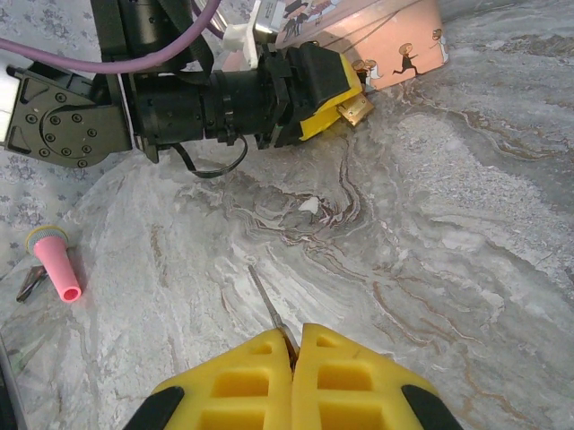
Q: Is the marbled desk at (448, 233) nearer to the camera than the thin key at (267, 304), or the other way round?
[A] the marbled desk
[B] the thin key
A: [A] the marbled desk
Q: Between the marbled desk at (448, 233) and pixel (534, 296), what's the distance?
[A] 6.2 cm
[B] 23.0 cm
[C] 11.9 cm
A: [A] 6.2 cm
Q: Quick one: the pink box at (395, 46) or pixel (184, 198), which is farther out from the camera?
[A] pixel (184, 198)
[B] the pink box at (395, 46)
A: [A] pixel (184, 198)
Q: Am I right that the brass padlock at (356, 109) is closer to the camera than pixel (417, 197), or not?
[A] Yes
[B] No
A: [B] No
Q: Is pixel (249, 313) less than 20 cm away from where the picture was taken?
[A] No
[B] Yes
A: [A] No
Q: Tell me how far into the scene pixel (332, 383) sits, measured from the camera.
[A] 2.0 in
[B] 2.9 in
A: [B] 2.9 in
